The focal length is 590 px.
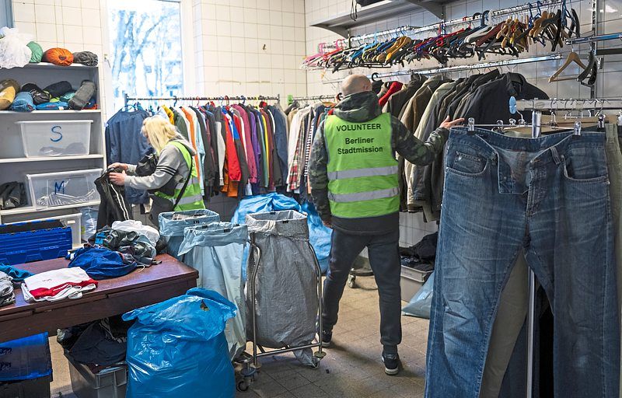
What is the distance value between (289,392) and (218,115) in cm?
297

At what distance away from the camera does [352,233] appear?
10.7ft

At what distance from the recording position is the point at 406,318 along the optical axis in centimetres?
411

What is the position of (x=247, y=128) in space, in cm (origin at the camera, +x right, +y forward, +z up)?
(-58, 542, 65)

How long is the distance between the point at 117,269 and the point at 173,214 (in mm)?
783

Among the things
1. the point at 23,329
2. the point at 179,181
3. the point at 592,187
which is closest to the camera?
the point at 592,187

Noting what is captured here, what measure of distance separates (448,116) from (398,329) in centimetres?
134

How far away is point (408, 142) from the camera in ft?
10.8

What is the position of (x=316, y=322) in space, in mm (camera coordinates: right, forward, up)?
(29, 3346, -698)

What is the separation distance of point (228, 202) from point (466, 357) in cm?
419

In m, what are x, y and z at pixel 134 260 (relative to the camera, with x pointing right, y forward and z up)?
(-0.84, 2.79, -0.29)

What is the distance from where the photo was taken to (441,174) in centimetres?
383

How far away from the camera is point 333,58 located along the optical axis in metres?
4.92

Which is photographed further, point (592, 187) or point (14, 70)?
point (14, 70)

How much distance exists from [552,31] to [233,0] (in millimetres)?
3490

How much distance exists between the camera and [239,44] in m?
6.05

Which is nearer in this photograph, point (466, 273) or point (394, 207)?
point (466, 273)

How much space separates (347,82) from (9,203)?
2.85 metres

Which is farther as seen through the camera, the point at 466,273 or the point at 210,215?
the point at 210,215

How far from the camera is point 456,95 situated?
12.6ft

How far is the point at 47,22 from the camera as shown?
492cm

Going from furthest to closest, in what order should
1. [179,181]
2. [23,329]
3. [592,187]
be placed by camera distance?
[179,181], [23,329], [592,187]

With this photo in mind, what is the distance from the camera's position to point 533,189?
70.8 inches
